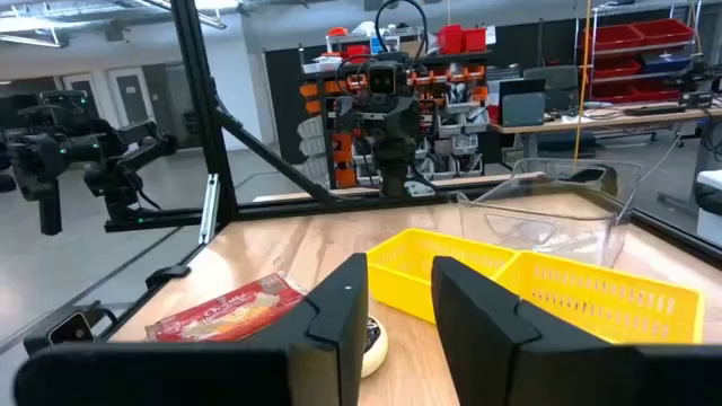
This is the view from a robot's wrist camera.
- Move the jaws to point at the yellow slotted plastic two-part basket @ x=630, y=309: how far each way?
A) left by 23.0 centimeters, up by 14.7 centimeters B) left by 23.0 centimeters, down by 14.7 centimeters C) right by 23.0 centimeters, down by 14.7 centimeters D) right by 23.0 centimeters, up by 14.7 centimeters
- C
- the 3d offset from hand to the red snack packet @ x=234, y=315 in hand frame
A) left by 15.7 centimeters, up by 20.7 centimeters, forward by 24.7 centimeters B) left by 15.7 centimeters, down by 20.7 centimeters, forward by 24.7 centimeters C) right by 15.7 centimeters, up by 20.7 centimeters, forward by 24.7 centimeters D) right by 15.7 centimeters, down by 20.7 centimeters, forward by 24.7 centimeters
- B
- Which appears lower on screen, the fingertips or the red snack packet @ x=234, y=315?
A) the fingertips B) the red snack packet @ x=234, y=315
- B
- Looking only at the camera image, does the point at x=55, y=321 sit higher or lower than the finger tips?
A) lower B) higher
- A
